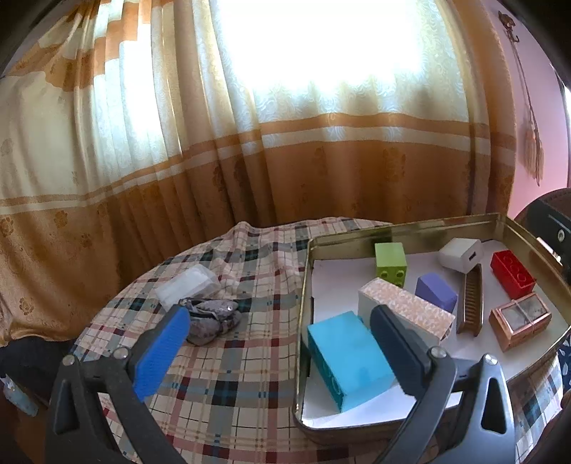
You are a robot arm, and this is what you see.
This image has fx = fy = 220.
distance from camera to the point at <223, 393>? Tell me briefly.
14.5 centimeters.

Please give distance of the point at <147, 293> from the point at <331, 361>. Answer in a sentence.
It comes to 27.4 centimeters.

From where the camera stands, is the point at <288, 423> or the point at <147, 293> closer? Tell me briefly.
Closer: the point at <288, 423>

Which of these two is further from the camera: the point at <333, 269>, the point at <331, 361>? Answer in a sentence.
That's the point at <333, 269>.

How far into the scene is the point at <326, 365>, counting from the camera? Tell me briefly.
11.9 centimeters.

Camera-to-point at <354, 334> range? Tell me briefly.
13.4 centimeters, roughly.

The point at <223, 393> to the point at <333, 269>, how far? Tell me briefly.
Somewhere around 17.3 centimeters.

